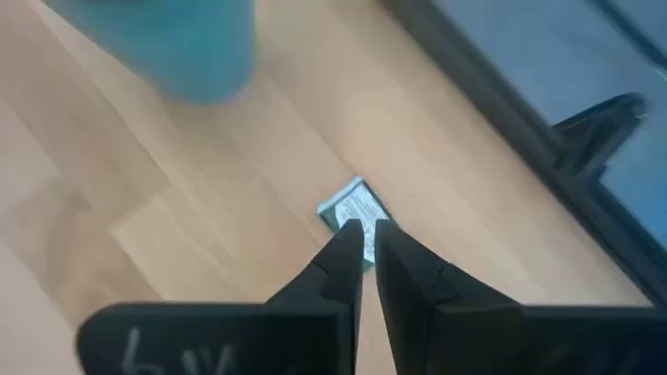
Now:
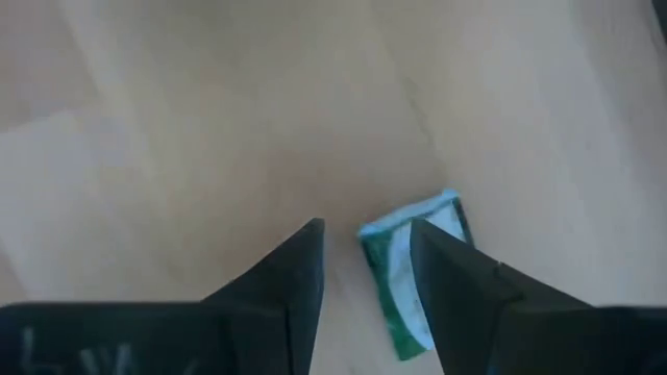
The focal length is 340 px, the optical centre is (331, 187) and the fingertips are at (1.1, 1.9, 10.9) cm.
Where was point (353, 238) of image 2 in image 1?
[315, 214]
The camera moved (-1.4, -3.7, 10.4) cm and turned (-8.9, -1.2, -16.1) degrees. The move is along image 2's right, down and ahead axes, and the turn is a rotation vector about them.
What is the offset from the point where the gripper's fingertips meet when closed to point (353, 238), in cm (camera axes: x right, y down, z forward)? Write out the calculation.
Same point in image 1: (315, 214)
Lens distortion: small
Without the rotation = (315, 214) rotated by (8.9, 1.2, 16.1) degrees = (323, 157)
Parallax in y = 157 - 238 = -81 px
Pixels from centre = 157 - 187 = -30 px
Depth = (focal length * move down - pixels from centre * move ahead) / parallax = (340 * (-3.7) - (-30) * 10.4) / (-81) = (-1258 - (-312)) / (-81) = -946 / (-81) = 11.7 cm
Right of the camera = (x - centre x) * depth / focal length = (353 - 331) * 11.7 / 340 = 0.8 cm
Down from the camera = (y - centre y) * depth / focal length = (238 - 187) * 11.7 / 340 = 1.8 cm
From the fingertips = (right, down, depth) - fingertips = (0.8, 1.8, 11.7) - (1.1, 1.9, 10.9) = (-0.3, -0.1, 0.8) cm
Would closing now pinch that exact spot? maybe
